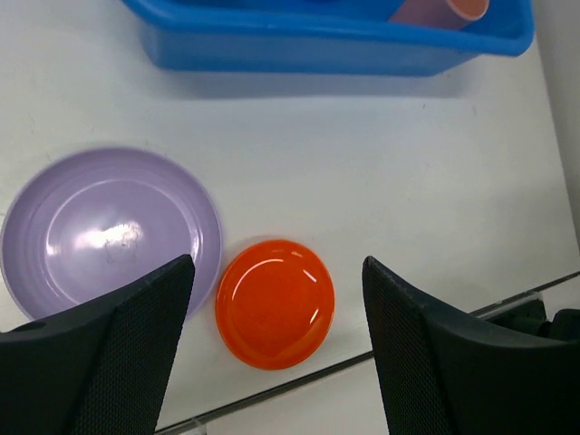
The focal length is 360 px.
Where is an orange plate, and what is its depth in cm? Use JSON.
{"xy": [275, 299], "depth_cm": 42.6}
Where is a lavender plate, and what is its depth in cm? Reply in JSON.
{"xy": [105, 215], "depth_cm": 36.4}
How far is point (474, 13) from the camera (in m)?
0.453
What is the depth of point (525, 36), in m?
0.457
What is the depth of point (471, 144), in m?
0.608
